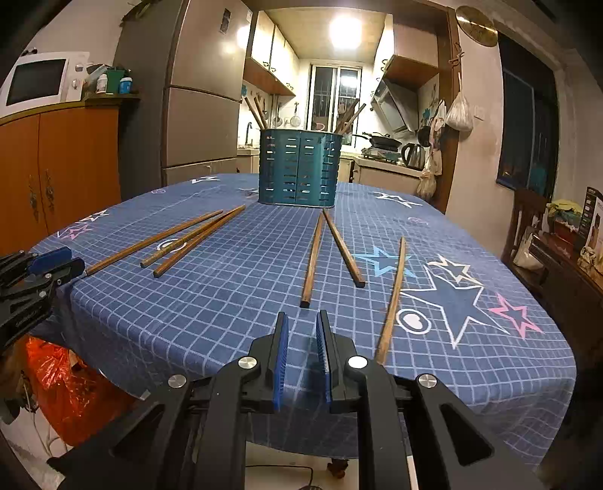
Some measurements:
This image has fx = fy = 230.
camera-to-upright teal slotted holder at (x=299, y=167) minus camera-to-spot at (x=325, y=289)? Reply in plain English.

Just about 201 millimeters.

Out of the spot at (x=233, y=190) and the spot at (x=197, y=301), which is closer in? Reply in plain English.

The spot at (x=197, y=301), I think.

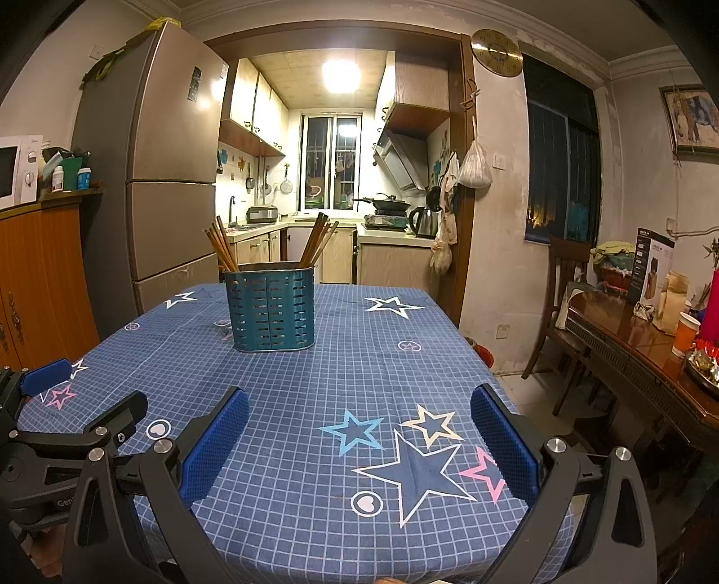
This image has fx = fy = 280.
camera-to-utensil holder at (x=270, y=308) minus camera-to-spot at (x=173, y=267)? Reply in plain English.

Just about -490 millimeters.

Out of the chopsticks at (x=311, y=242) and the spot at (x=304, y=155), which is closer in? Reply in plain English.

The chopsticks at (x=311, y=242), I think.

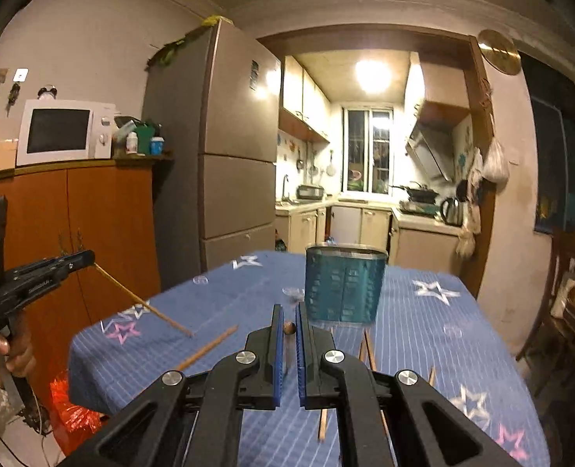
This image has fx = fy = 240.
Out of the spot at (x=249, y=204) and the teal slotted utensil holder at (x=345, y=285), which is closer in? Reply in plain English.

The teal slotted utensil holder at (x=345, y=285), I think.

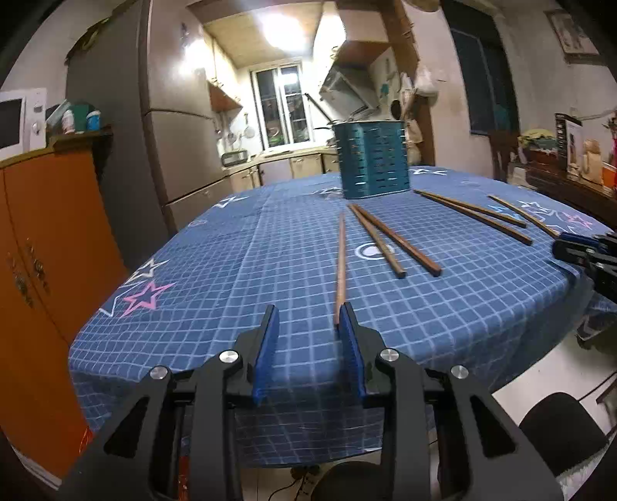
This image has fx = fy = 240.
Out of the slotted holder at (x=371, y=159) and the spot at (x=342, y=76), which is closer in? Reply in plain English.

The slotted holder at (x=371, y=159), I think.

